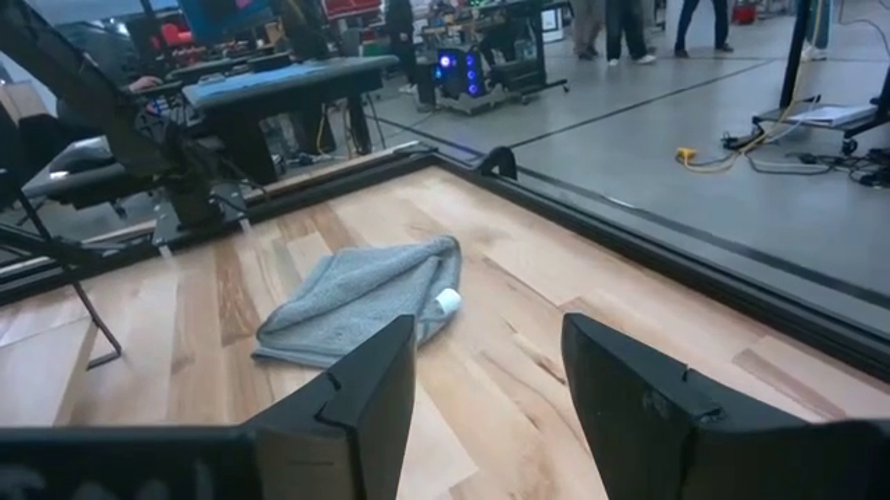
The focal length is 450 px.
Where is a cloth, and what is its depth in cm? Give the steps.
Position in the image: (369, 285)
Opposite edges: (262, 325), (458, 278)
Size in the image = √((458 - 262)² + (325 - 278)²) = 202 px
True size ≈ 17.9 cm
Distance from the camera = focal length · true size / size in the image = 450 · 17.9 / 202 = 39.9 cm
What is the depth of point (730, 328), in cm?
32.2
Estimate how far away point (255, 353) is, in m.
0.38
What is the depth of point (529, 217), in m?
0.53
